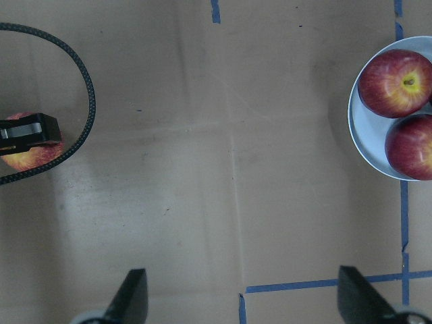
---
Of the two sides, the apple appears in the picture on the right.
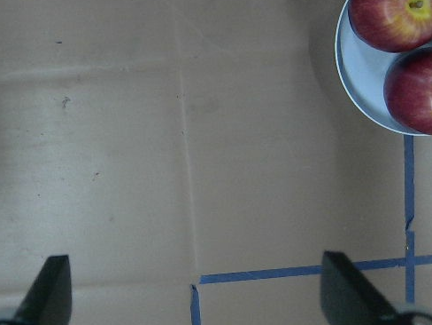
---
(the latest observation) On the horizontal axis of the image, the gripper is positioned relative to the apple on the left.
